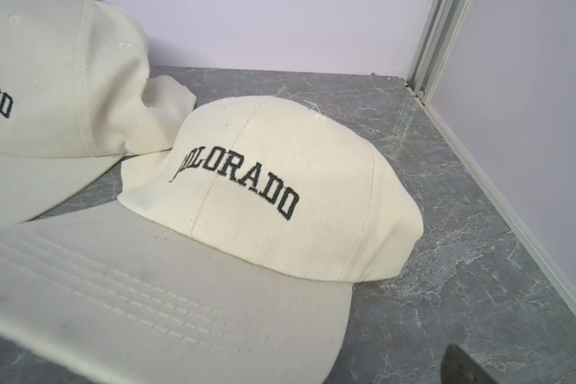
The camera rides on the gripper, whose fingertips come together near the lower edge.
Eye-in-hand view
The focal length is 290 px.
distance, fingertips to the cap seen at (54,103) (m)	0.267
